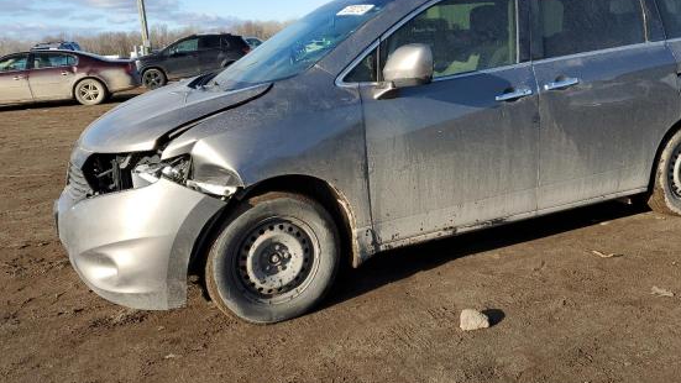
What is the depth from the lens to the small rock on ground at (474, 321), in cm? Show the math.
Edges: (459, 320), (489, 320)
True size across the line of sight ≈ 16.7 cm
Size in pixels = 489 − 459 = 30 px
Focal length ≈ 630 px
Depth = focal length × true size ÷ size in pixels = 630 × 16.7 ÷ 30 = 350.7 cm
